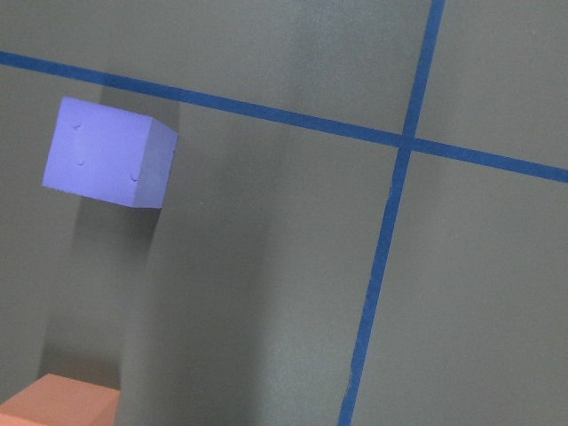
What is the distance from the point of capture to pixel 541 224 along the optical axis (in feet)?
1.054

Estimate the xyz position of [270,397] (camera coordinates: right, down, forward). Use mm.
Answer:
(-11, 148, 326)

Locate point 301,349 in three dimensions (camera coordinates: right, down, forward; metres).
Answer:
(0.014, 0.109, 0.325)

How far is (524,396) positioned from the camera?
322mm

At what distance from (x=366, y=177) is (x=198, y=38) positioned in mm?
174

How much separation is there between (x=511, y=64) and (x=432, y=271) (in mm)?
174

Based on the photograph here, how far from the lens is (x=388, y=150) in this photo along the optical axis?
1.062 ft

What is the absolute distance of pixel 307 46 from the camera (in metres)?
0.325

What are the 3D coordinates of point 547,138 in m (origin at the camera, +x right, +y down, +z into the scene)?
(0.207, -0.057, 0.321)

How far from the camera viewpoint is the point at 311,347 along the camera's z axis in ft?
1.067

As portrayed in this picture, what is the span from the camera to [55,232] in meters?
0.329

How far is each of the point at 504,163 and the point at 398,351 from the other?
0.556ft

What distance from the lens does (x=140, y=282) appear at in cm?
32.7

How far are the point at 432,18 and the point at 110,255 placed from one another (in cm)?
31.8

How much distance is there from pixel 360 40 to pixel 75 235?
27.5cm

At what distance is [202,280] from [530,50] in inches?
12.47

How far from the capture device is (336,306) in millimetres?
325

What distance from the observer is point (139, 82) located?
0.327 meters
